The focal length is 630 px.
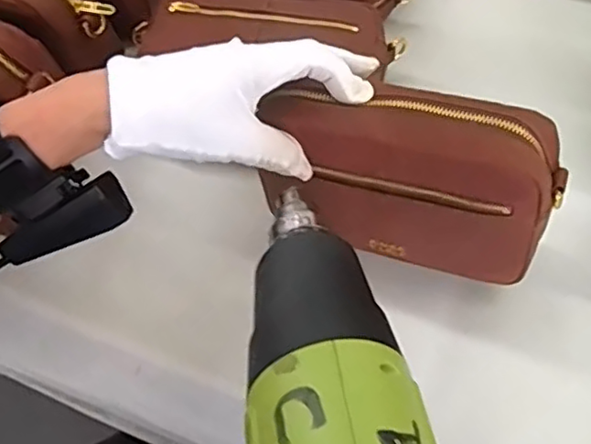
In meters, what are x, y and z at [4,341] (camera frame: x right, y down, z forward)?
(-0.205, 0.083, 0.487)

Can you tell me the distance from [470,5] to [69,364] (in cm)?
44.5

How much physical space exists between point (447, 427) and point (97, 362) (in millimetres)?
247

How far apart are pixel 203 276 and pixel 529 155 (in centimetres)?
25.9

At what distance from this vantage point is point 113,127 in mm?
342

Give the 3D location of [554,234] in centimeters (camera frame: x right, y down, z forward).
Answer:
(18.8, 0.9, 43.6)

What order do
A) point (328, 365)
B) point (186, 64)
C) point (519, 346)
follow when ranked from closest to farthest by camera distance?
point (328, 365) < point (186, 64) < point (519, 346)

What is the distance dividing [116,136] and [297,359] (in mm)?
165

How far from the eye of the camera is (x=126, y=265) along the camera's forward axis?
0.501 m

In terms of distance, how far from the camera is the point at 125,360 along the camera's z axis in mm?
462

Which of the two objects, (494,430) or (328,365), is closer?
(328,365)

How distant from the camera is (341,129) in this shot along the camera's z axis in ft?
1.205

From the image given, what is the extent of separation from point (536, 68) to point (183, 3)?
0.303 meters

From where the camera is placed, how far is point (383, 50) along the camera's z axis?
1.618 feet

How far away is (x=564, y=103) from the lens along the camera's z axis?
0.489 m

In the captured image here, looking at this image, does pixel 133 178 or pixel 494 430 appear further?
pixel 133 178

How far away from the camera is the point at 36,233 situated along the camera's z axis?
1.252ft

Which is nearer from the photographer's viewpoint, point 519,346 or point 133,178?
point 519,346

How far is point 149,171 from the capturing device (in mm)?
527

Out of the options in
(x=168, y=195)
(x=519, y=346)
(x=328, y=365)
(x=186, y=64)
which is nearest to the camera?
(x=328, y=365)

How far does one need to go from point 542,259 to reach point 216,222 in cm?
24.5

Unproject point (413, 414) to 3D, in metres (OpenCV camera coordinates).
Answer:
(0.046, 0.073, 0.242)

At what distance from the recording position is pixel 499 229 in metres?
0.368
